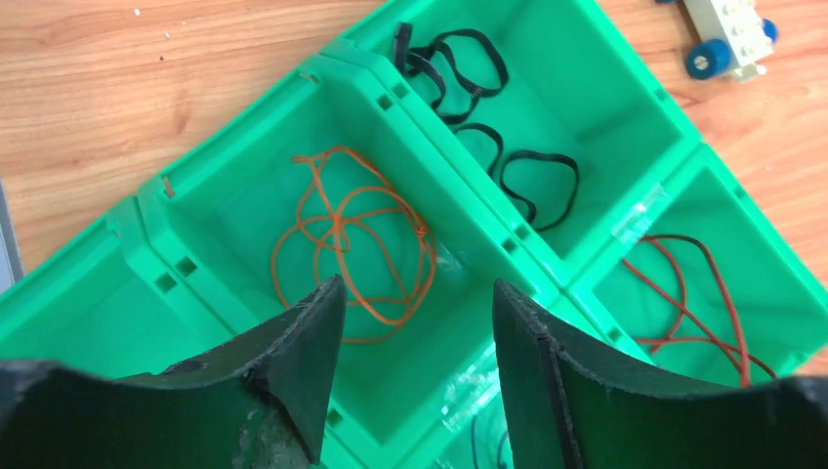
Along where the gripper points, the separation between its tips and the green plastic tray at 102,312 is 3 centimetres.
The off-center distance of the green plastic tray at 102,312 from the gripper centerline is 18 centimetres to the left.
